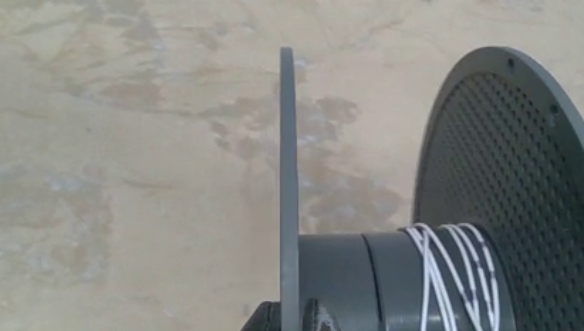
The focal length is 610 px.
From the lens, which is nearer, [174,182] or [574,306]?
[574,306]

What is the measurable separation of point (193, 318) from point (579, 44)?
0.490 metres

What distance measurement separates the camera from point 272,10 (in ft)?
1.717

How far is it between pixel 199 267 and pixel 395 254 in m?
0.280

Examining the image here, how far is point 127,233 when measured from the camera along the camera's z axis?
1.372ft

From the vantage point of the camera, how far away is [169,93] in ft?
1.527

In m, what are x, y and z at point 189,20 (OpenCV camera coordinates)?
(-0.080, -0.113, 0.494)

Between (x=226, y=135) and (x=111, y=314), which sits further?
(x=226, y=135)

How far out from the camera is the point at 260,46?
0.507m

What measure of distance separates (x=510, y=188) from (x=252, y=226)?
302 mm

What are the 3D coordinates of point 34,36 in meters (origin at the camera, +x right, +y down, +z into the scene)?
(-0.181, -0.091, 0.449)

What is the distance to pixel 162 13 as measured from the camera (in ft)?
1.605

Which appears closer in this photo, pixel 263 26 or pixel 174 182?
pixel 174 182

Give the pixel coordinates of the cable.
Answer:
(453, 287)

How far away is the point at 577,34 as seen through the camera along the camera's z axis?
2.095 feet

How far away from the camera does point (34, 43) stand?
44.7 centimetres

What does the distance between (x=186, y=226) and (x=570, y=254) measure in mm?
329

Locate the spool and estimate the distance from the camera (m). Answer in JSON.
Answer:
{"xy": [530, 233], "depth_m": 0.150}

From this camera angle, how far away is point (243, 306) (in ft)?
1.392
